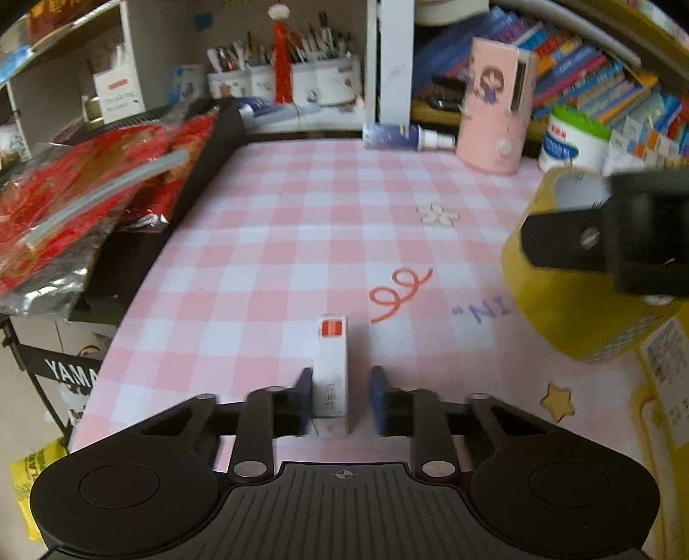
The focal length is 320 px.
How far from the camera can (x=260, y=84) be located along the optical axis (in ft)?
1.637

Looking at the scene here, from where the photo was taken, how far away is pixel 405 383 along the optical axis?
0.173m

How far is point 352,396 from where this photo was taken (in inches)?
6.65

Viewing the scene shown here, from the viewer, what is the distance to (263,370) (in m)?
0.180

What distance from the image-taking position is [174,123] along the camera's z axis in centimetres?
29.6

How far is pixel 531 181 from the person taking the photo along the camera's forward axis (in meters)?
0.345

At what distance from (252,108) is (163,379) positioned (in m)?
0.478

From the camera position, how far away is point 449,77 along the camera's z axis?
38.4 cm

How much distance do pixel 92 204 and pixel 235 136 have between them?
24.8 cm

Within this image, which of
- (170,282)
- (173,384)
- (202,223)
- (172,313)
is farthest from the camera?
(202,223)

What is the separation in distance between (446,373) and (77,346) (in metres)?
1.219

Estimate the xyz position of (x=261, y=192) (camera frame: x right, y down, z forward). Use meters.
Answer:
(-0.088, -0.108, 0.315)

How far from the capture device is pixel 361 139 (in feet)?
1.350

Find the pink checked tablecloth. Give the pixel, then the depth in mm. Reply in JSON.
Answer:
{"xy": [301, 241], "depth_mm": 258}

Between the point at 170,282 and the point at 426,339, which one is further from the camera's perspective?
the point at 170,282

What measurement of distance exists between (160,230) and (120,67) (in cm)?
47.1

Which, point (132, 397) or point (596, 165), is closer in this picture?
point (132, 397)

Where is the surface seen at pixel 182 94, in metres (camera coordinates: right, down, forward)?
(-0.307, -0.380, 0.457)

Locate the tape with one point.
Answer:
[572, 275]
